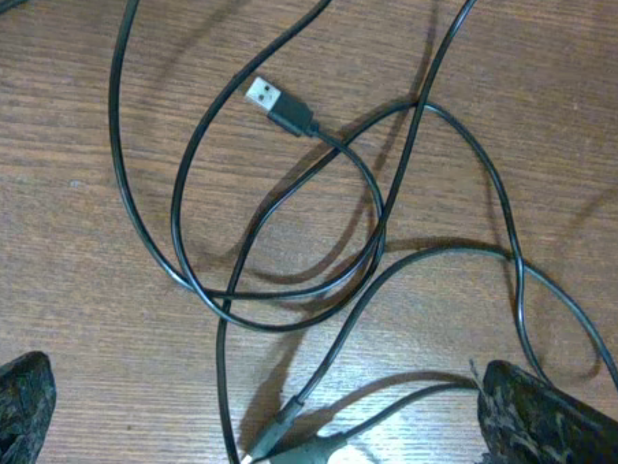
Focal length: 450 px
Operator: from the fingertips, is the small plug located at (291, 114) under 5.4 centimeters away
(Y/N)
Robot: N
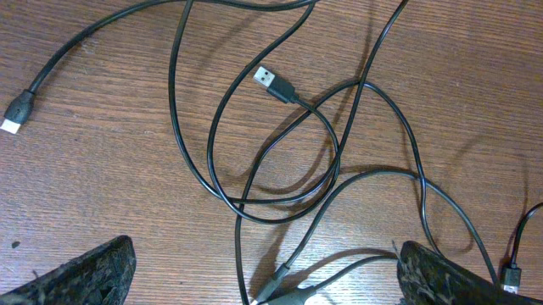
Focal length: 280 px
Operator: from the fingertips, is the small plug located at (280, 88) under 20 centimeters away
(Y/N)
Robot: Y
